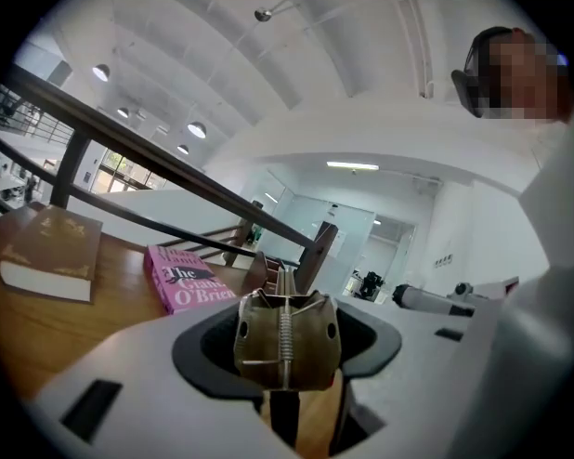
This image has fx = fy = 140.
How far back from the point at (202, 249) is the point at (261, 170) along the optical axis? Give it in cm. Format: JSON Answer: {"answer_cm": 151}
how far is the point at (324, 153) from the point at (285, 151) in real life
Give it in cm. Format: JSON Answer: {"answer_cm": 82}
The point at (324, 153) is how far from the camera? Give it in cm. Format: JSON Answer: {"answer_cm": 182}
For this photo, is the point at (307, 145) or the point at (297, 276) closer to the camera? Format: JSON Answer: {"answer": "point at (297, 276)"}
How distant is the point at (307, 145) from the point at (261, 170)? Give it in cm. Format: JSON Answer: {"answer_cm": 185}
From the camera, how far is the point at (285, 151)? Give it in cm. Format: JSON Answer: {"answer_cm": 233}
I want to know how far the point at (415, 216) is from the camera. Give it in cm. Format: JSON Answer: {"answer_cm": 256}
